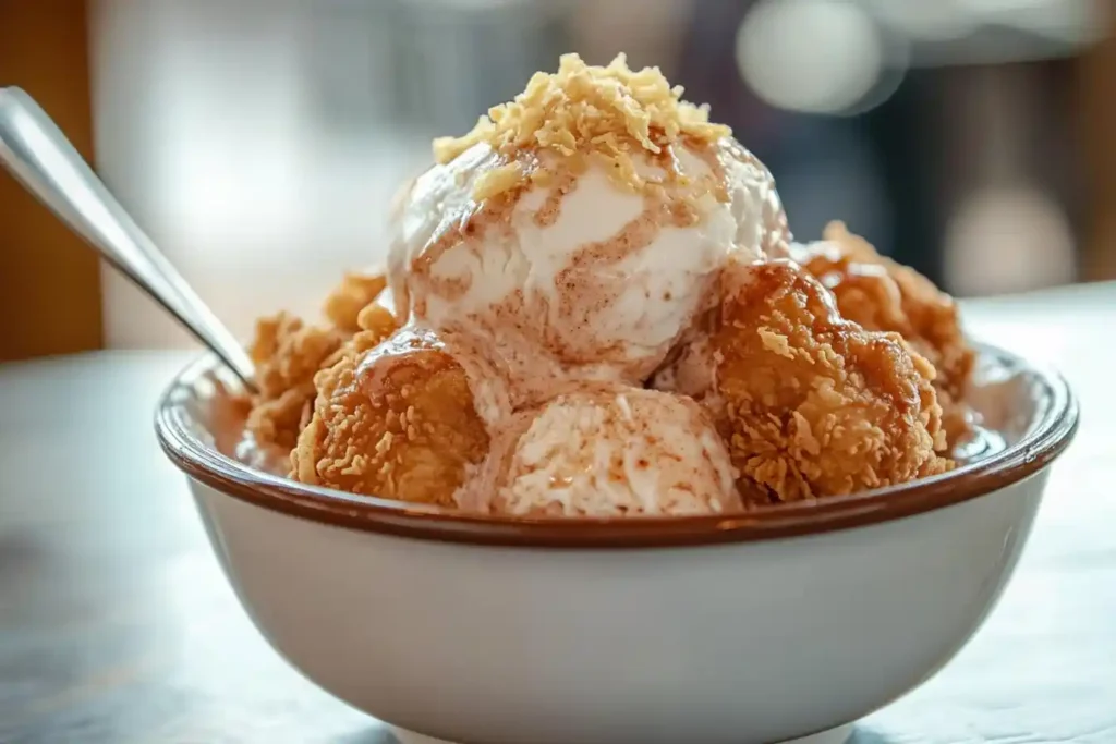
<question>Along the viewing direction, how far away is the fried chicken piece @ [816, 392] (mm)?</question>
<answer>294</answer>
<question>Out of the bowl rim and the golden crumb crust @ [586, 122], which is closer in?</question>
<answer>bowl rim</answer>
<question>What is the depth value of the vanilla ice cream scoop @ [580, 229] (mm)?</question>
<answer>307</answer>
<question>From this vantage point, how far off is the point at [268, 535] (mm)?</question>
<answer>280</answer>
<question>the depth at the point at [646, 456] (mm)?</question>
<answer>291</answer>
